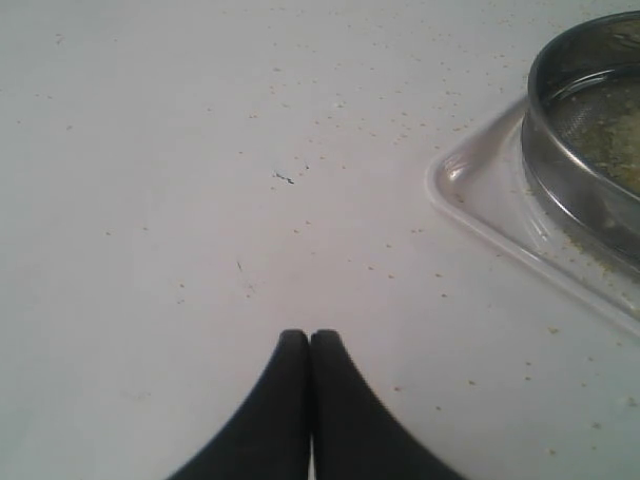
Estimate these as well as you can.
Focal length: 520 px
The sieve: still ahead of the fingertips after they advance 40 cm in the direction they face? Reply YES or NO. NO
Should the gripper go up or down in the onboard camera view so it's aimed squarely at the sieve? The answer is up.
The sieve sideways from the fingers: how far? Something like 17.0 cm right.
